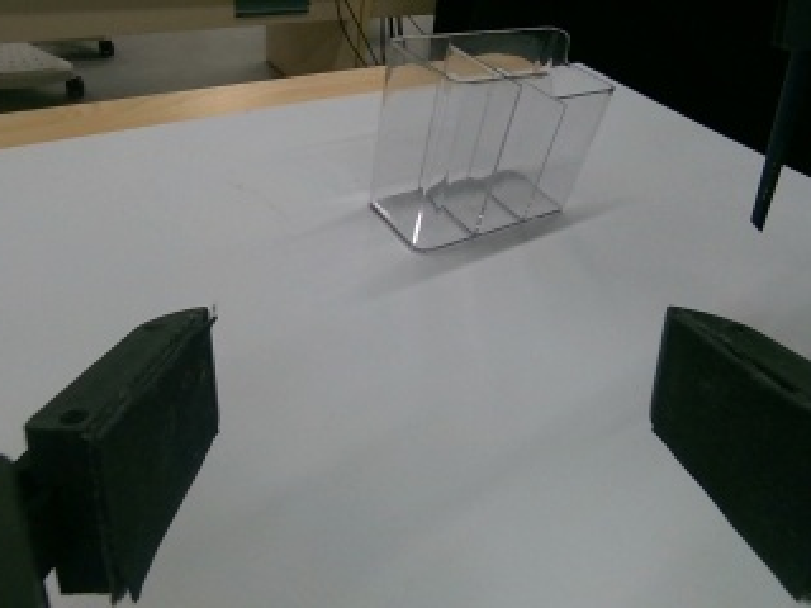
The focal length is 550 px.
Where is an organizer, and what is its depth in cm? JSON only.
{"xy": [490, 107], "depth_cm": 27.0}
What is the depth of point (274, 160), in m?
0.375
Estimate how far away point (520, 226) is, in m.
0.355
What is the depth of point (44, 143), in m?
0.353
